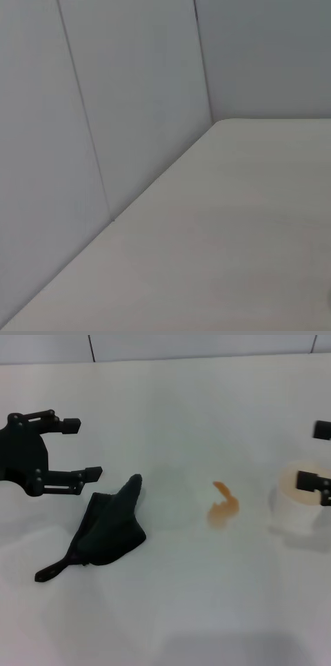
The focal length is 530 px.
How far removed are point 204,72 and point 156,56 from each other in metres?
0.201

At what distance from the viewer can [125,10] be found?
2.360 feet

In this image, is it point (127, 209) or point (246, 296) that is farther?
point (127, 209)

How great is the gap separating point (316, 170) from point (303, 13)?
0.295 m

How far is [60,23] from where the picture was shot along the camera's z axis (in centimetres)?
59.5

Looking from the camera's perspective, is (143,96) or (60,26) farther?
(143,96)

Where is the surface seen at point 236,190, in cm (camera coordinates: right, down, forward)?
(9.6, 3.4, 70.6)

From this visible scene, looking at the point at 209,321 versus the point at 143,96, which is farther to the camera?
the point at 143,96

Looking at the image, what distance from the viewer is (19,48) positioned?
0.536m

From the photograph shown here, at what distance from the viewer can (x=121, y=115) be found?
2.330 feet

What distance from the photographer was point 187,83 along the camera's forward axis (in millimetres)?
910

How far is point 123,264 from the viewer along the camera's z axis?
58.0 centimetres

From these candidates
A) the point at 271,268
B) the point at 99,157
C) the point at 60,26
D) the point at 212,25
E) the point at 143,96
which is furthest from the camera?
the point at 212,25

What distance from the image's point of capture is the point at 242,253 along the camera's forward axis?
22.24 inches

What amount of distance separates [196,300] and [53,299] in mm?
147

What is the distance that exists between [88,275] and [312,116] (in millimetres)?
541

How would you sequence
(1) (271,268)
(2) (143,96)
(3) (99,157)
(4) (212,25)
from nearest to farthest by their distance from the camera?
(1) (271,268) < (3) (99,157) < (2) (143,96) < (4) (212,25)

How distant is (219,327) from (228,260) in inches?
4.18

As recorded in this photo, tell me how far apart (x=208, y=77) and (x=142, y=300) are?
0.563 m

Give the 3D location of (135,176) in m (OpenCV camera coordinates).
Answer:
(-0.041, 0.016, 0.743)

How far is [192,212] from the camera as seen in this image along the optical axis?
2.190 feet

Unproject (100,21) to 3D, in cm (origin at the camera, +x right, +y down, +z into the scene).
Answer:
(-8.0, -17.7, 66.4)

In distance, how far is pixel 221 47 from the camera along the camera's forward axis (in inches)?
37.33
